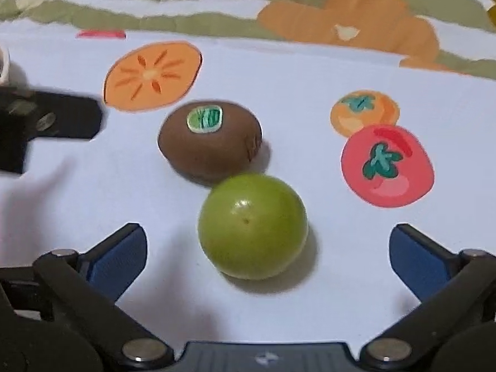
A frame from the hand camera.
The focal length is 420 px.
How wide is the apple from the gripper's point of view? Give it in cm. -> 5.3
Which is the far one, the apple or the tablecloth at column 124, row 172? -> tablecloth
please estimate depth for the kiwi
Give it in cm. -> 23.5
